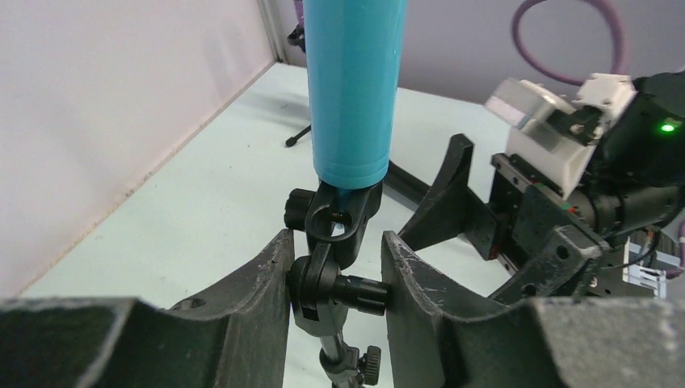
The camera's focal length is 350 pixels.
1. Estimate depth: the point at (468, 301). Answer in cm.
7.4 cm
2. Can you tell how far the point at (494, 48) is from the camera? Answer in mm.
676 mm
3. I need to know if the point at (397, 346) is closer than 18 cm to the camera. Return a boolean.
true
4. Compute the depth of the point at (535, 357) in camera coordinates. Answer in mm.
33 mm
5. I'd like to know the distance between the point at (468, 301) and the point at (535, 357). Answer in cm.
4.1 cm
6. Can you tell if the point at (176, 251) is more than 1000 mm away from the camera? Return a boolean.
false
